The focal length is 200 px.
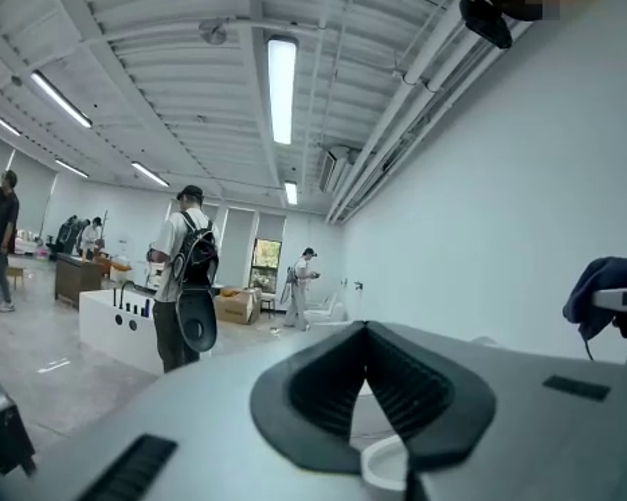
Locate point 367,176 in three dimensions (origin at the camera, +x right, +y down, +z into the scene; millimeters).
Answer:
(647, -917, 2345)

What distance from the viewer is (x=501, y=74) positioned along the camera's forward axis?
597mm

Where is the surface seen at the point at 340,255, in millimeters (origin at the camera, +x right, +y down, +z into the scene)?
(586, 126, 4502)

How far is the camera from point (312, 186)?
3.903 m

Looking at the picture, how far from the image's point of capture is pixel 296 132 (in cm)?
225.6

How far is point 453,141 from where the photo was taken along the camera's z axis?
1.121 m

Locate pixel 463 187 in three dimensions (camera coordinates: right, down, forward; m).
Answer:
(0.954, -0.393, 1.031)

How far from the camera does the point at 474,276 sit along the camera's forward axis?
92.3 centimetres

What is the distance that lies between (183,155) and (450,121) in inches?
158.41

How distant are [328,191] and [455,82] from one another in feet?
8.655

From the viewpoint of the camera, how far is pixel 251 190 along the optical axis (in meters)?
4.143

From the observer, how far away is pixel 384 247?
7.584 feet

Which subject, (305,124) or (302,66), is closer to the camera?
(302,66)

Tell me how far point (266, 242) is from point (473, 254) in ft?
13.944

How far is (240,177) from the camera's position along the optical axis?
411.0cm

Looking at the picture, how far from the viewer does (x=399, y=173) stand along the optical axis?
205.0 cm

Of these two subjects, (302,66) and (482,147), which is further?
(302,66)

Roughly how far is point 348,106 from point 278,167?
177.4cm

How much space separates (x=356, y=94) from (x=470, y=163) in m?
1.211

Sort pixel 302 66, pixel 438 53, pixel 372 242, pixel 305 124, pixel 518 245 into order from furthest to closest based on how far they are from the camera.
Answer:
pixel 372 242
pixel 305 124
pixel 302 66
pixel 438 53
pixel 518 245

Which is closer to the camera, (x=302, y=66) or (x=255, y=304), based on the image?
(x=302, y=66)

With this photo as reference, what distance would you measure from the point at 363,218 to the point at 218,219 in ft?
11.176

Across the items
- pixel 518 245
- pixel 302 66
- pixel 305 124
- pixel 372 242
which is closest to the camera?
pixel 518 245
